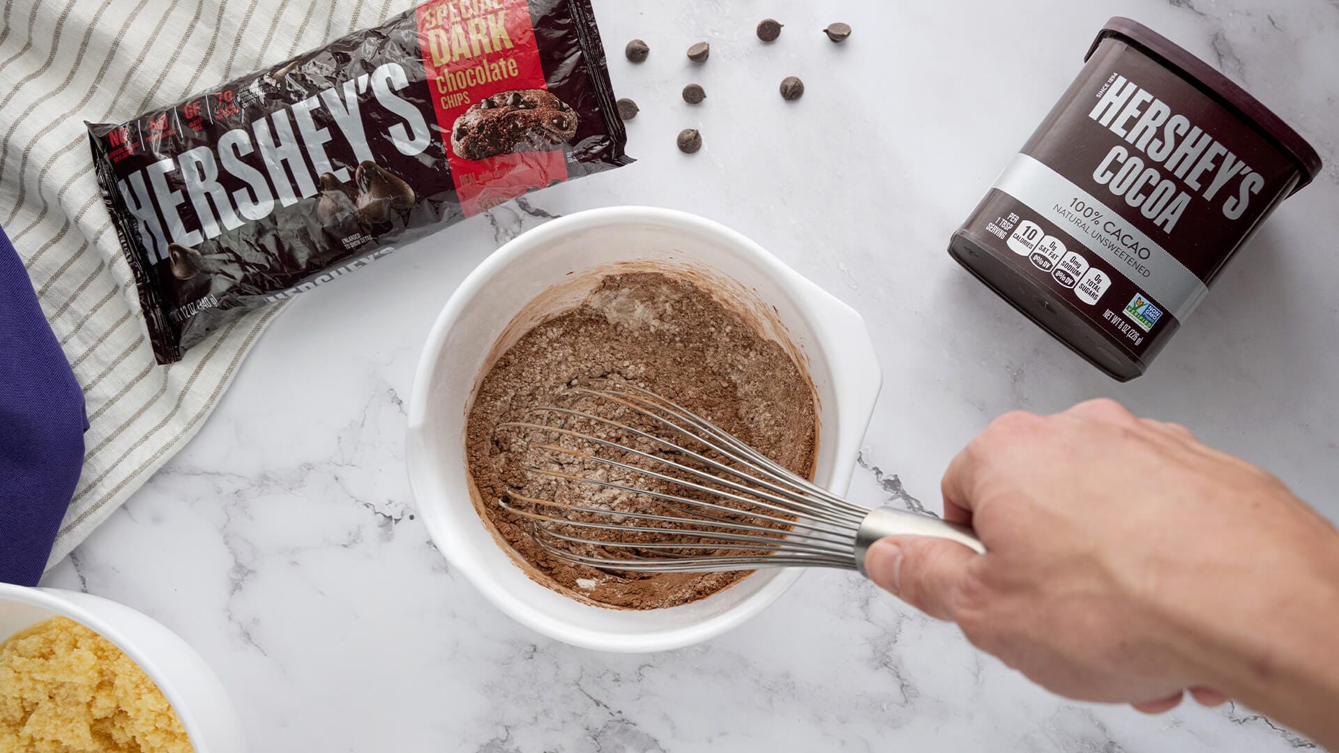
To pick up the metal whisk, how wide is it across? ~69 mm.
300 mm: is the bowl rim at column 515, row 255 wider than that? No.
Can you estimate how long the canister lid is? ~104 mm.
